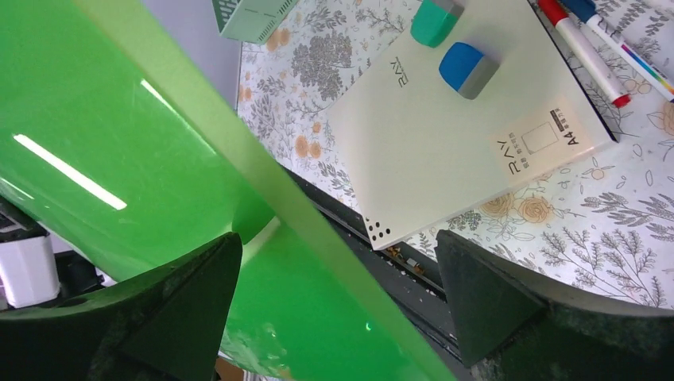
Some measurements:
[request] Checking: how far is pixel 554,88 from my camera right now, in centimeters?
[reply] about 31.2 centimeters
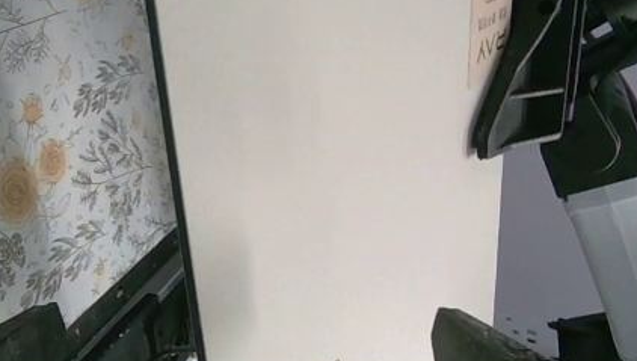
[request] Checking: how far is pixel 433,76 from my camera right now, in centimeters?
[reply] about 23.9 centimeters
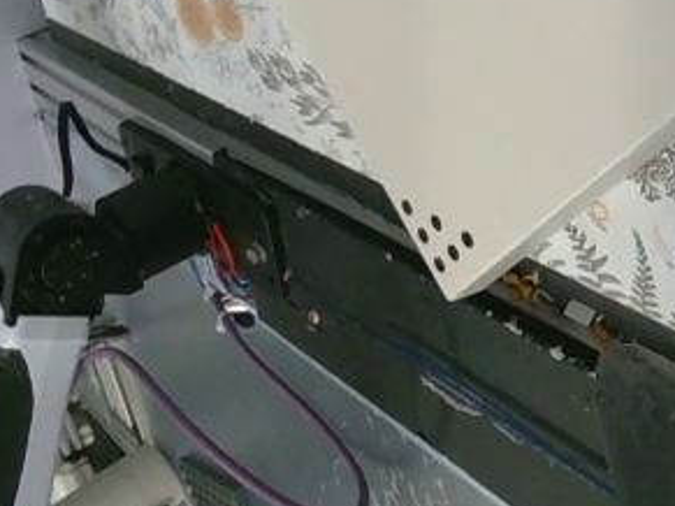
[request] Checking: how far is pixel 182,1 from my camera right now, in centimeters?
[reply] about 58.3 centimeters
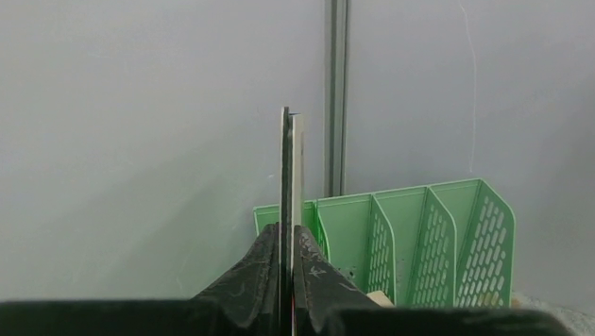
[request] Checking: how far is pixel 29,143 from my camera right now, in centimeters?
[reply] about 28.2 centimeters
